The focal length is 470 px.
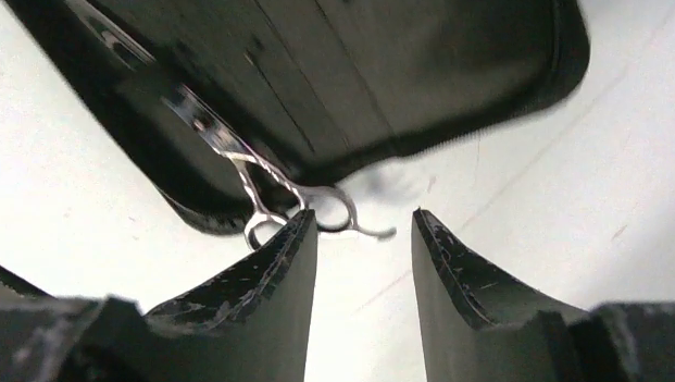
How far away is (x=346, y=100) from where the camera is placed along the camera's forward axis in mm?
201

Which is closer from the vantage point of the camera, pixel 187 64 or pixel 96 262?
pixel 187 64

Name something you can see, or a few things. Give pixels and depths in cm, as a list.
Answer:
- case [390,33]: 18.7 cm

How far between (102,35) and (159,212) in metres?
0.087

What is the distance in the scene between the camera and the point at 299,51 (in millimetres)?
192

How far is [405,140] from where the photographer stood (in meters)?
0.209

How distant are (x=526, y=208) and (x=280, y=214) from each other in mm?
122

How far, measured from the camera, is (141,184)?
22.9cm

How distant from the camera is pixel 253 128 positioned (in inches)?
8.09

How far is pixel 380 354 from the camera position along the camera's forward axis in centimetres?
27.6

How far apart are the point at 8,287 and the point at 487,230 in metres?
0.251

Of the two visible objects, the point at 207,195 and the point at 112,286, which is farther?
the point at 112,286

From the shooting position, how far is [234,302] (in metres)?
0.078

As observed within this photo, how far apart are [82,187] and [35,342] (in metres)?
0.220

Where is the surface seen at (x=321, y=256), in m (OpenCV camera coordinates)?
(-0.008, 0.033, 0.246)

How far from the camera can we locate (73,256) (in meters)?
0.248

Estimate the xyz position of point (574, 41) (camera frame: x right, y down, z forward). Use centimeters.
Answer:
(9.5, -6.0, 17.8)

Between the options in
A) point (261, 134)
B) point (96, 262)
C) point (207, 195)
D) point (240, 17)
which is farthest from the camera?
point (96, 262)
